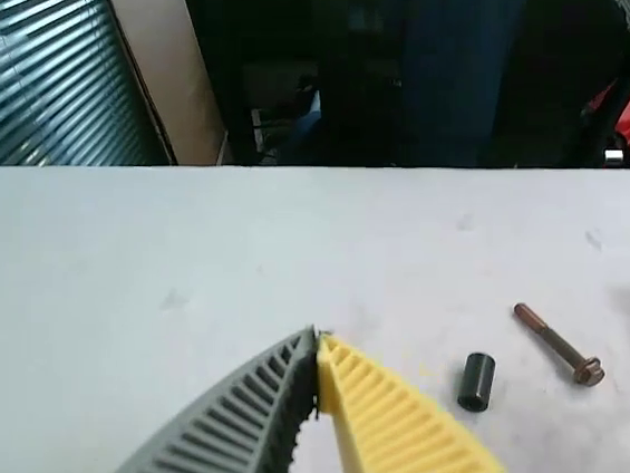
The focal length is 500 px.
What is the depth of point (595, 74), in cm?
68.3
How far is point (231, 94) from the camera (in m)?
2.00
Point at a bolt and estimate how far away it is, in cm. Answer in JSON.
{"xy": [558, 343], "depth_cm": 33.5}
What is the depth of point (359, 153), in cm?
71.9
